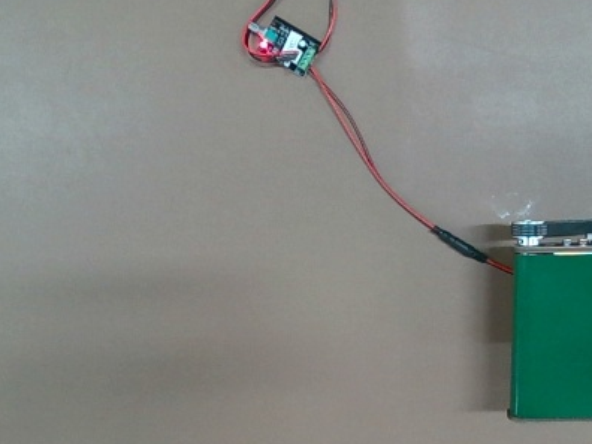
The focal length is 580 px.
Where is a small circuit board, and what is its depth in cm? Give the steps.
Pixel: (296, 48)
Edges: (263, 31), (311, 59)
Size in pixels = √((311 − 263)² + (59 − 31)²) = 56 px
True size ≈ 5.0 cm
Depth = focal length × true size / size in pixels = 580 × 5.0 / 56 = 51.8 cm
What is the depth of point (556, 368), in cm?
50.7
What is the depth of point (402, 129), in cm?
54.5
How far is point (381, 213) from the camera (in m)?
0.558
